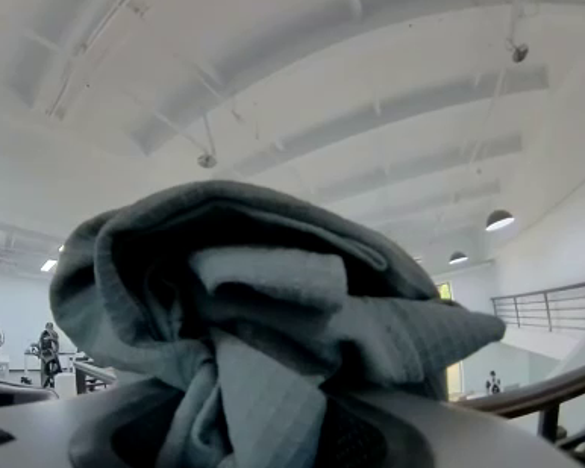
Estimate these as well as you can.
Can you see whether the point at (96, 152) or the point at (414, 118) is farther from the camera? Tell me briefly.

The point at (414, 118), by depth.

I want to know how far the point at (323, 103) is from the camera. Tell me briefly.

The point at (323, 103) sits about 2.81 m away.

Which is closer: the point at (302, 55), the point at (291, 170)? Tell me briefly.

The point at (302, 55), I think.

